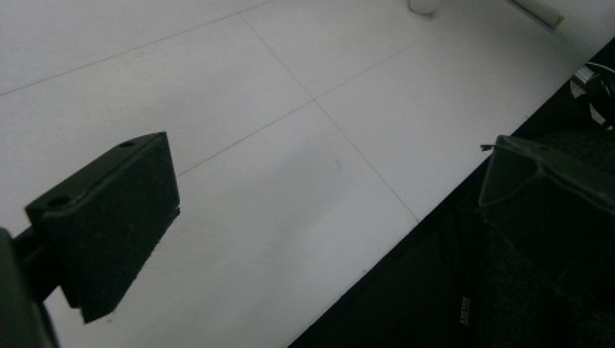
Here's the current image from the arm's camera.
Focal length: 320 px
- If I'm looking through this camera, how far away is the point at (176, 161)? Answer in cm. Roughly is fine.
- 18 centimeters
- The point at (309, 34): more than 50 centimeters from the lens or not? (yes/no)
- No
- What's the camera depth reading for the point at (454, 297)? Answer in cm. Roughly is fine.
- 18 centimeters
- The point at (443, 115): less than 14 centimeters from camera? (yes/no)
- No
